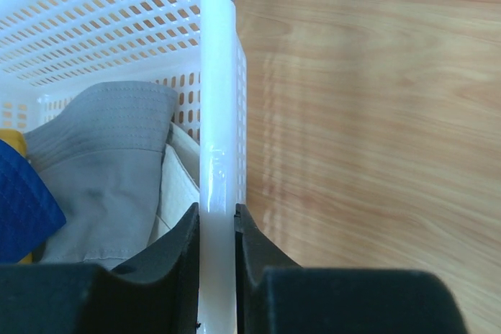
**After spinning the image a half circle, would the grey fabric hat at column 95, row 149 lie right or left of centre?**
Right

**A card covers exactly one half of the image, right or left. Which half must it be if the part of the basket at column 25, row 50 is showing?**
Right

**Which sideways error, right or left from the camera's view, does the grey fabric hat at column 95, row 149 have when the gripper is the reference?**
Left

